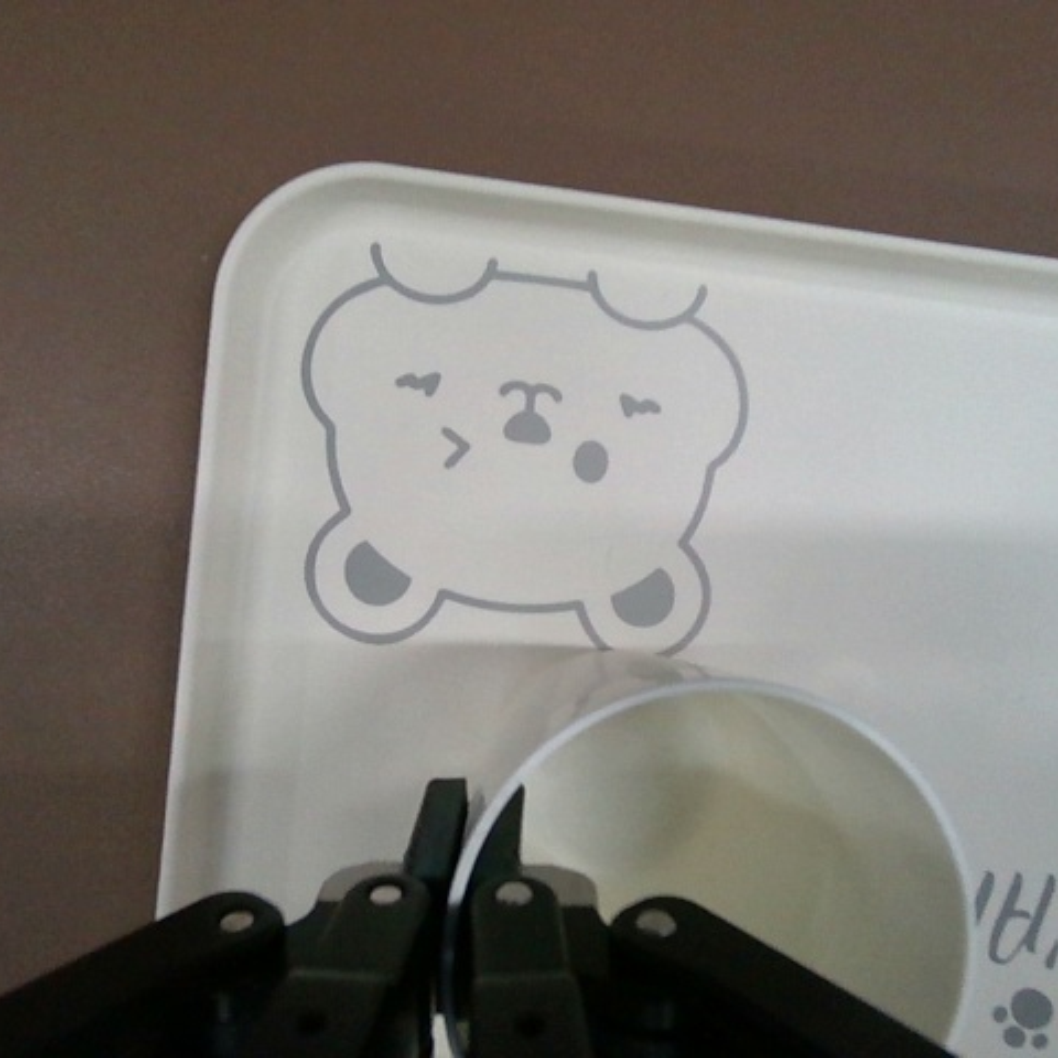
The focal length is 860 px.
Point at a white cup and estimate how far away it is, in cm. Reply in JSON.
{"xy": [730, 794], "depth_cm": 19.3}
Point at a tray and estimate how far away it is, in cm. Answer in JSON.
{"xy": [902, 479], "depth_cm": 20.9}
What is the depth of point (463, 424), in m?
0.197
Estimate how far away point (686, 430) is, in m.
0.203
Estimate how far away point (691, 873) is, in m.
0.195
